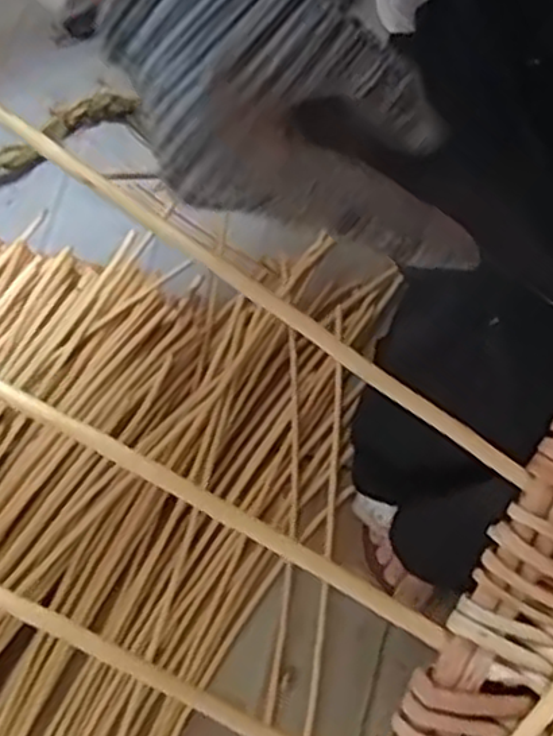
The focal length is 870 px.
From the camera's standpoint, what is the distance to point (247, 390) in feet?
2.585

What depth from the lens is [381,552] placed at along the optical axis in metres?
0.746

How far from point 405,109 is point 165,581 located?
1.952 feet

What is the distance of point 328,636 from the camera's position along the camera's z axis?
2.481ft

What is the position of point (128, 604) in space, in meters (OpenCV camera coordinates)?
(-0.120, 0.198, 0.772)

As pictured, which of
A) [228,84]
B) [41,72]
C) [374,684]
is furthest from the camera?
[41,72]

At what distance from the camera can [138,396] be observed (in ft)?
2.528

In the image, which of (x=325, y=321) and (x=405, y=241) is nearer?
(x=405, y=241)

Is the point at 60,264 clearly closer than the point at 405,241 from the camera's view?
No

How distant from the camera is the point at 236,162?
247 mm

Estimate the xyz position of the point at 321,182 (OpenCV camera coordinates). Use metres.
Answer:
(0.014, -0.054, 0.253)

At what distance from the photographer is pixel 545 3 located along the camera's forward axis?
0.349 meters

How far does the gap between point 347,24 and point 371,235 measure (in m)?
0.061

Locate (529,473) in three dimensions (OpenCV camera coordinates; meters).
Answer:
(0.080, 0.034, 0.269)

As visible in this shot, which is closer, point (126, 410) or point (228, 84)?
point (228, 84)

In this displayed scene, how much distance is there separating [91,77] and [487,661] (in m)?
0.770

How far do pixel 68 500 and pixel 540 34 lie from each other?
552mm

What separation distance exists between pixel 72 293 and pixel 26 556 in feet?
0.716

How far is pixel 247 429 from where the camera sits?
790mm

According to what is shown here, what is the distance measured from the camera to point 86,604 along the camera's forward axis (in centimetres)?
76.7

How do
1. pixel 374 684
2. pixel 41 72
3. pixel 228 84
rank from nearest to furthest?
pixel 228 84
pixel 374 684
pixel 41 72

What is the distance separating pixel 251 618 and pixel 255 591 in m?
0.022

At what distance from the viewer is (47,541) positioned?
0.751 metres
